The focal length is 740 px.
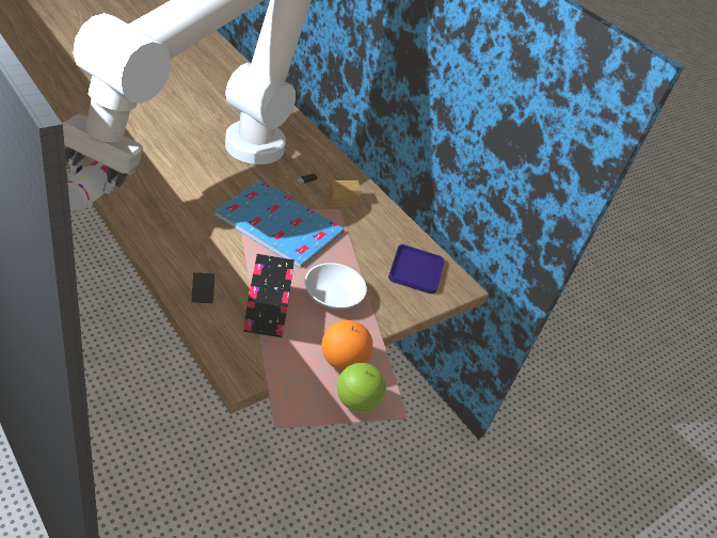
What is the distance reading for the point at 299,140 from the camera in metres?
1.682

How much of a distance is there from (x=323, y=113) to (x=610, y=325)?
3.766 feet

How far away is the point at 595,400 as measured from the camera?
85.51 inches

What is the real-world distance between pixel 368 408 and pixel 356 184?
1.827ft

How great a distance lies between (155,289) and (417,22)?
895mm

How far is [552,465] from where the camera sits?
6.471 feet

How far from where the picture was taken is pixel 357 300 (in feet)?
4.318

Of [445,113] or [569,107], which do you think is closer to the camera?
[569,107]

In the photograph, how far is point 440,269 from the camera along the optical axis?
144.6cm

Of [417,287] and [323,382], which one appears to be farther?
[417,287]

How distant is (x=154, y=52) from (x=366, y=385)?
0.595 m

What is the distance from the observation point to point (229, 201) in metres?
1.455

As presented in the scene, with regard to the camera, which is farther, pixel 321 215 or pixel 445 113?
pixel 445 113

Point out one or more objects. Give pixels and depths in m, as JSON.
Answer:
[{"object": "can", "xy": [86, 186], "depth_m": 1.202}, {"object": "tray", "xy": [416, 269], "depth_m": 1.432}, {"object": "box", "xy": [269, 296], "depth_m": 1.200}, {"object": "bowl", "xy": [335, 285], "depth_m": 1.352}]

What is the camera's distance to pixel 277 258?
1.268m

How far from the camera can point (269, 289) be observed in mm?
1210

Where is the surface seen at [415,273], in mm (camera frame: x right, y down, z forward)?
(109, 9, 1423)

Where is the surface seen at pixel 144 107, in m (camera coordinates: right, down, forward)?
(-0.484, -0.366, 1.660)
